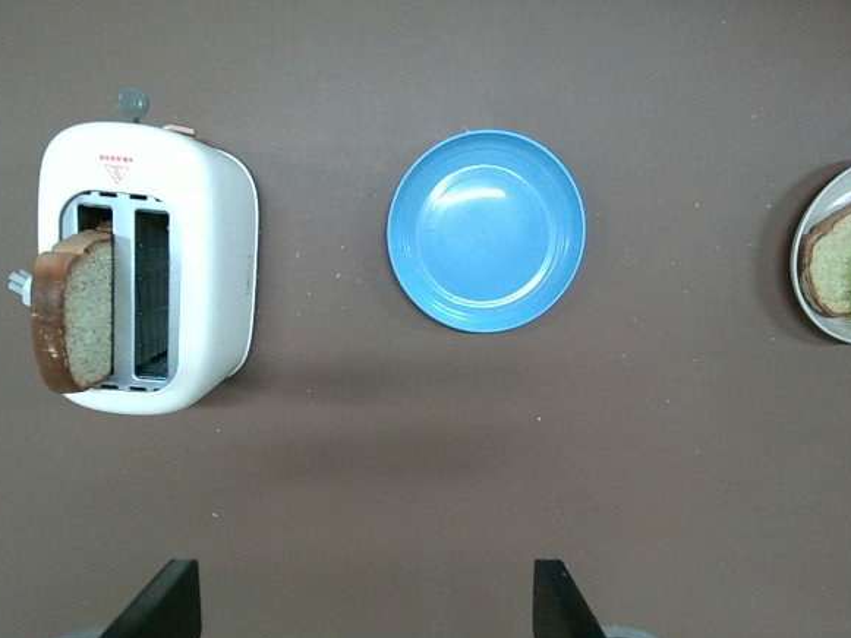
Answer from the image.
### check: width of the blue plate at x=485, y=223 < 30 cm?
Yes.

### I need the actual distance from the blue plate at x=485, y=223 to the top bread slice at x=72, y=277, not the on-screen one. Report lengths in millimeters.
Around 378 mm.

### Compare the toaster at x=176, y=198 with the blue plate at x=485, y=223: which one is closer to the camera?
The toaster, by the look of it.

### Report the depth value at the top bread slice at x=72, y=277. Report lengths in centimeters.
It's about 36.5 cm away.

